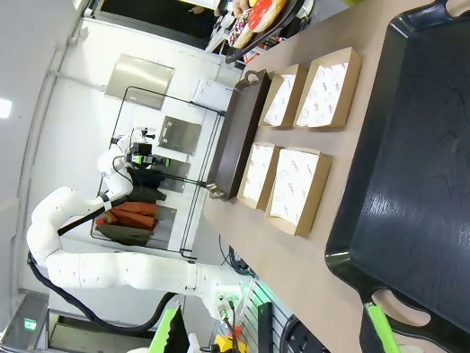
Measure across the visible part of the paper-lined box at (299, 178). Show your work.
Physical size ≈ 15.3 cm
Opposite edges: (286, 232), (307, 148)
Size in the image = √((307 − 286)² + (232 − 148)²) = 87 px
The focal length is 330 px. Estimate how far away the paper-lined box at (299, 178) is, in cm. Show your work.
Depth = focal length × physical size / size in the image = 330 × 15.3 / 87 = 58.0 cm
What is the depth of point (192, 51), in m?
3.732
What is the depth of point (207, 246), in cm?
395.3
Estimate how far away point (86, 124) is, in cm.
350.7
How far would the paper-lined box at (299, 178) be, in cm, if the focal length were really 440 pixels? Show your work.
Depth = focal length × physical size / size in the image = 440 × 15.3 / 87 = 77.4 cm
